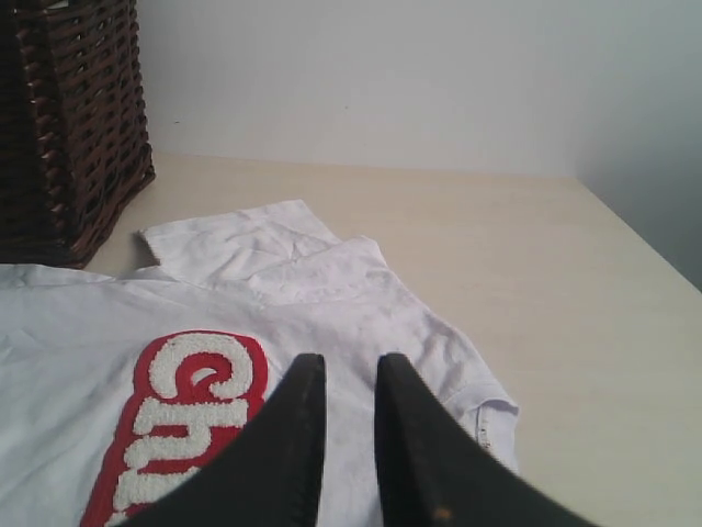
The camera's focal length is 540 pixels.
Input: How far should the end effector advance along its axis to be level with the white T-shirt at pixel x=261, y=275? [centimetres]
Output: 30.4 cm
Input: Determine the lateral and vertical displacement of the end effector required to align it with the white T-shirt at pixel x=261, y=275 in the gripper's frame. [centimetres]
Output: 6.8 cm left; 10.8 cm down
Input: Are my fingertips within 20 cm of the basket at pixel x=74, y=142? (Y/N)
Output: N
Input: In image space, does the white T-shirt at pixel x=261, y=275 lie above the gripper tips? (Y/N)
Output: Y
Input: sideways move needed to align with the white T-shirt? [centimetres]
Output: 6.8 cm left
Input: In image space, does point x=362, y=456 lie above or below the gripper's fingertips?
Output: below
